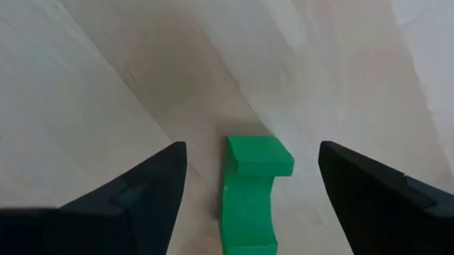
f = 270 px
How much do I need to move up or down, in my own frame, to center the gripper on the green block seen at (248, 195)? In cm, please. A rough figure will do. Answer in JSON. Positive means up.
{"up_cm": -4}
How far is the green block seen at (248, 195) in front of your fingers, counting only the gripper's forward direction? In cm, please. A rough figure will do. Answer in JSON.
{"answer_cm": 3}
